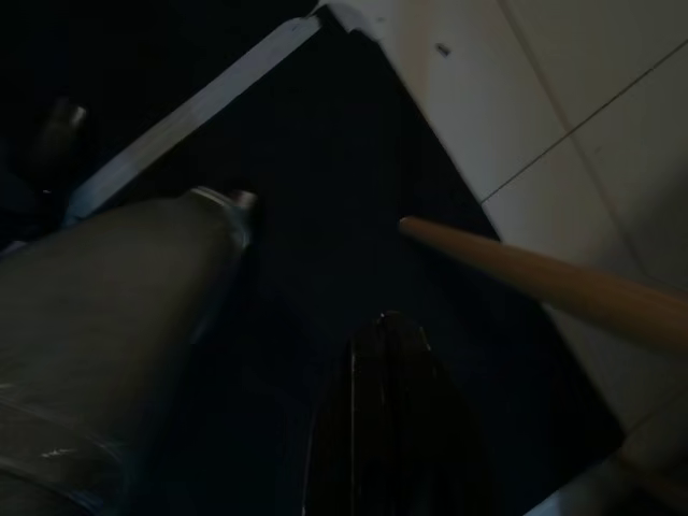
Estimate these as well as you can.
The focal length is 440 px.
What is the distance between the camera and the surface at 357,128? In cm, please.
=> about 57.7 cm
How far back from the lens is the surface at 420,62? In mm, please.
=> about 571 mm
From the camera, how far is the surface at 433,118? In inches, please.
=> about 23.0 in
